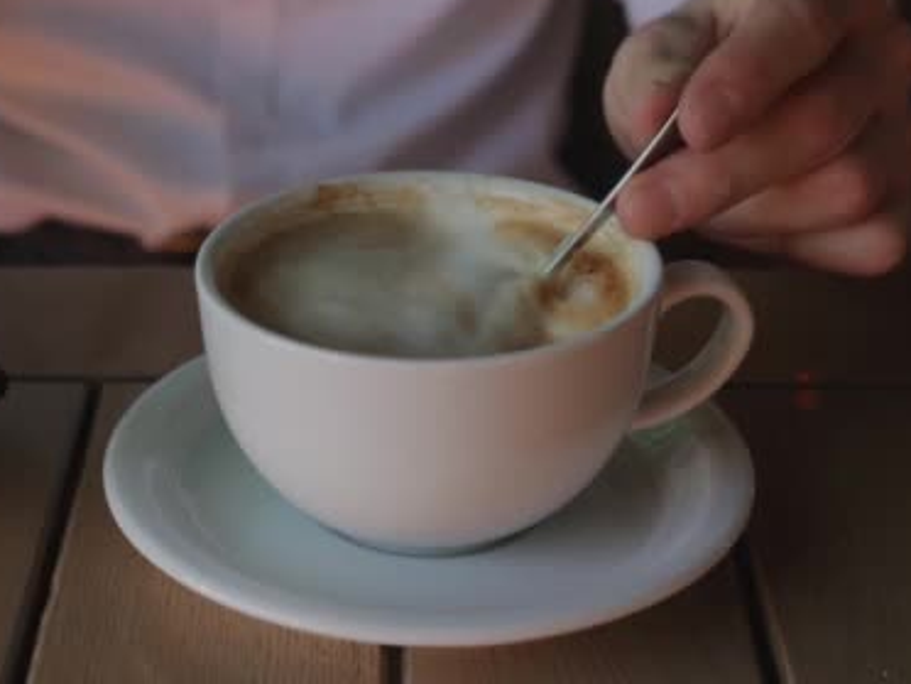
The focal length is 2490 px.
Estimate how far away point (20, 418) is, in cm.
66.8
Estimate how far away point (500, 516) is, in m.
0.577
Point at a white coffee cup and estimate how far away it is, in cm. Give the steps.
Position in the image: (451, 408)
Edges: (221, 408), (735, 368)
Span in pixels = √((735 - 221)² + (408 - 368)²) = 516 px
Actual span ≈ 11.8 cm
Depth = focal length × actual span / span in pixels = 2490 × 11.8 / 516 = 56.9 cm
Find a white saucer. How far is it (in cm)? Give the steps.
Position in the image: (410, 594)
Edges: (116, 520), (728, 545)
Span in pixels = √((728 - 116)² + (545 - 520)²) = 613 px
Actual span ≈ 14.5 cm
Depth = focal length × actual span / span in pixels = 2490 × 14.5 / 613 = 58.9 cm
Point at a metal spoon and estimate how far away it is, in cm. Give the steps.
Position in the image: (611, 199)
Edges: (542, 278), (677, 109)
Span in pixels = √((677 - 542)² + (278 - 109)²) = 216 px
Actual span ≈ 5.4 cm
Depth = focal length × actual span / span in pixels = 2490 × 5.4 / 216 = 62.2 cm
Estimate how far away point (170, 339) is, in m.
0.702
